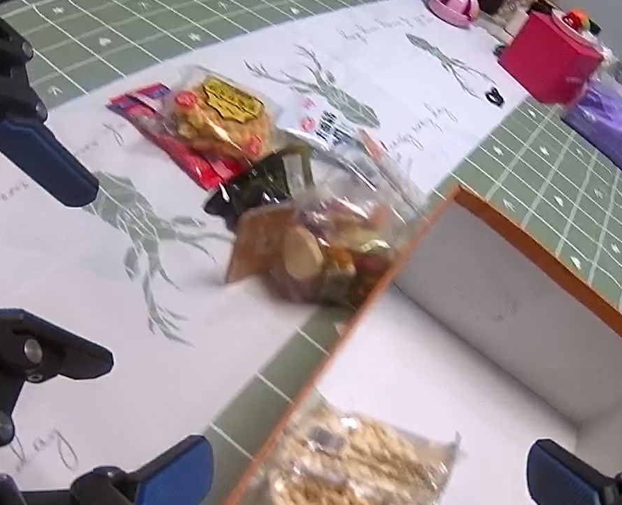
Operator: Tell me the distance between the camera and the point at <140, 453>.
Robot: Looking through the camera, the point at <140, 453> is about 26.9 centimeters away.
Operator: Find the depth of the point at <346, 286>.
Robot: In camera coordinates, the point at <346, 286> has a depth of 36.3 centimeters.
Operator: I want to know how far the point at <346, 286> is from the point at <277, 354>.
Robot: The distance of the point at <346, 286> from the point at <277, 354> is about 6.8 centimeters.
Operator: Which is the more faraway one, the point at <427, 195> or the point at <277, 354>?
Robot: Comparing how far the point at <427, 195> and the point at <277, 354> are from the camera, the farther is the point at <427, 195>.
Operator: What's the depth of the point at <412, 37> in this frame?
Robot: From the lens, the point at <412, 37> is about 75.6 centimeters away.
